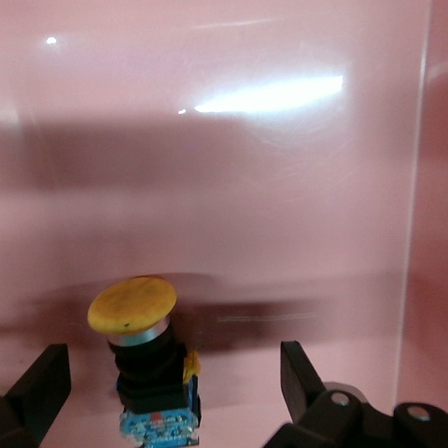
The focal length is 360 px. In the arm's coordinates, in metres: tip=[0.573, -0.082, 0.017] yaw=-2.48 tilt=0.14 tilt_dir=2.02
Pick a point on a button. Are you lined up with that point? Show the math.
Button: at (147, 364)
Going straight down, the gripper lands at: (177, 351)
Gap right in the picture ≈ -0.012 m
Gap up in the picture ≈ 0.001 m
Picture right, in the arm's axes = (cos(yaw), sin(yaw)) = (cos(-2.48), sin(-2.48)) = (-0.789, -0.614)
Picture up, in the arm's axes = (-sin(yaw), cos(yaw)) = (0.614, -0.789)
Move = gap right · picture right + gap up · picture up = -0.012 · (-0.789, -0.614) + 0.001 · (0.614, -0.789) = (0.010, 0.007) m
Goal = tip + move = (0.573, -0.082) + (0.010, 0.007) = (0.583, -0.075) m
Distance to move = √(0.010² + 0.007²) = 0.012 m
Lined up (within 0.02 m)? 0.012 < 0.02, so yes
